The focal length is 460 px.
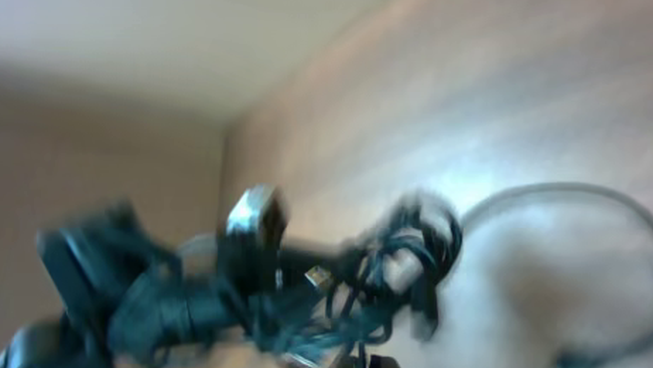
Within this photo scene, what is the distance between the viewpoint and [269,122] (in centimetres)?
96.6

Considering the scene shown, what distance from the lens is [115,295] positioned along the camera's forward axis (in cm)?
35.6

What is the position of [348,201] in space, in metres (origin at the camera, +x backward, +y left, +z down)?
(-0.674, -0.034, 0.027)

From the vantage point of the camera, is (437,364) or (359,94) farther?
(359,94)

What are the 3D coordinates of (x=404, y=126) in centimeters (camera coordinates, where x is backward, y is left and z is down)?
(-59.4, -10.3, -7.4)

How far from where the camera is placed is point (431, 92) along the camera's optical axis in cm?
56.3

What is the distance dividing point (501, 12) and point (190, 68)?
24.07 inches

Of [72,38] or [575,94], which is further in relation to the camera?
[72,38]

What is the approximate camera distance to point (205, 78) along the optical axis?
0.939 meters

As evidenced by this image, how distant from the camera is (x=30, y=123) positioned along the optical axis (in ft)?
3.230

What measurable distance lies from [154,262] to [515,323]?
321 millimetres

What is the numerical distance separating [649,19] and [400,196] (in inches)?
12.55

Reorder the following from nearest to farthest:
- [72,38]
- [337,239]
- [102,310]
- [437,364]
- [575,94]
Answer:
[102,310]
[575,94]
[437,364]
[337,239]
[72,38]

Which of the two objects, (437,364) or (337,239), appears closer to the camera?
(437,364)

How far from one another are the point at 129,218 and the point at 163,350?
0.350 ft

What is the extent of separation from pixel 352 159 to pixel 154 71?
47.6 cm

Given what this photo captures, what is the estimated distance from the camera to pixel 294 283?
0.351m

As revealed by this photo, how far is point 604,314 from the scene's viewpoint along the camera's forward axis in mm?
342

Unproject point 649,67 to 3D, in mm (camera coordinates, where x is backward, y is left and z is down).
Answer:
(-347, -259, -94)

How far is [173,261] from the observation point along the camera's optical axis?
37.8cm

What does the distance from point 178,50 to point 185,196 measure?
366mm

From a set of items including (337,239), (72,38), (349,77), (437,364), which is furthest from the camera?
(72,38)

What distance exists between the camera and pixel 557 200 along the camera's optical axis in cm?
39.5
